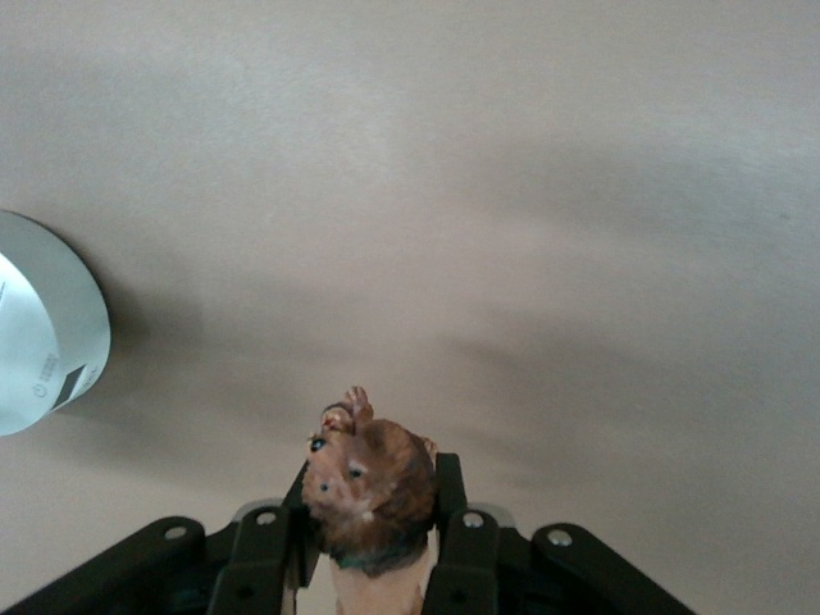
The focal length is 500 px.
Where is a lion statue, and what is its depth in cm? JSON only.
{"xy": [370, 493], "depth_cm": 11.1}
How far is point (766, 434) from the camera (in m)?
0.25
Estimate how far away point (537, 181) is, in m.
0.23
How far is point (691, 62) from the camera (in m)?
0.21
